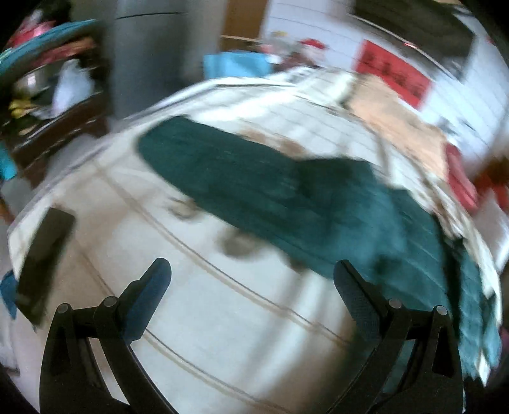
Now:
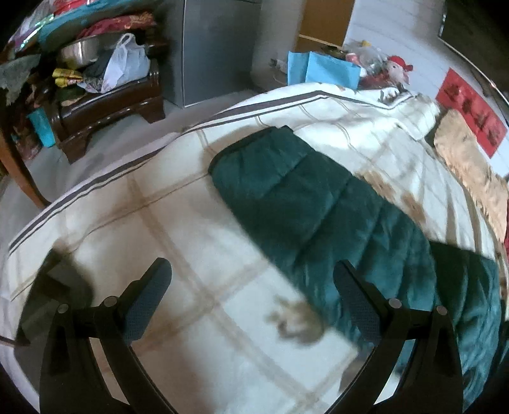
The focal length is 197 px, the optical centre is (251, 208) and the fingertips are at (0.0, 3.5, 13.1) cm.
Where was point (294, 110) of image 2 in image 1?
[194, 103]
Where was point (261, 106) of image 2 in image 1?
[170, 105]
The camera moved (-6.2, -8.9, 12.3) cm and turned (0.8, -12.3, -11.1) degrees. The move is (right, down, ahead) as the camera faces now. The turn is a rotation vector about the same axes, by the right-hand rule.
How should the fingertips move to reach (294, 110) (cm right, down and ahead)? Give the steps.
Match in image 1: (194, 103)
Lens distortion: too large to triangulate
Estimated depth ≈ 27.6 cm
Right of the camera ≈ 6.6 cm
Down from the camera ≈ -15.3 cm
From the fingertips = (right, down, depth) − fingertips = (6.6, -15.3, 27.6) − (0.0, 3.5, 13.1) = (6.6, -18.8, 14.5) cm
Would the fingertips close on that exact spot? no
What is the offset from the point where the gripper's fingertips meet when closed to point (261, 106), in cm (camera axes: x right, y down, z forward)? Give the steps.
Match in image 1: (170, 105)
Lens distortion: too large to triangulate
Estimated depth ≈ 25.5 cm
Right of the camera ≈ 1.4 cm
Down from the camera ≈ -14.7 cm
From the fingertips = (right, down, depth) − fingertips = (1.4, -14.7, 25.5) − (0.0, 3.5, 13.1) = (1.4, -18.2, 12.4) cm
Would the fingertips close on that exact spot? no
